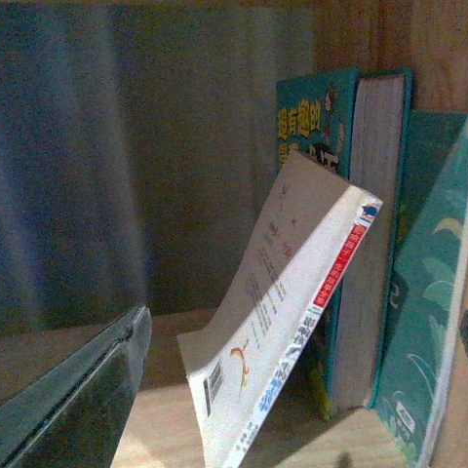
Before grasping the thin teal book at pixel [436, 283], does the gripper need to go left? no
Find the gripper displacement, left-right and up-down in the camera view, that aligns it with the paperback at pixel [279, 331]. Use centimeters. Positive means right and down. -0.3, +9.1
how far do the fingers have to go forward to get to the thin teal book at pixel [436, 283]
Use centimeters. 10.1
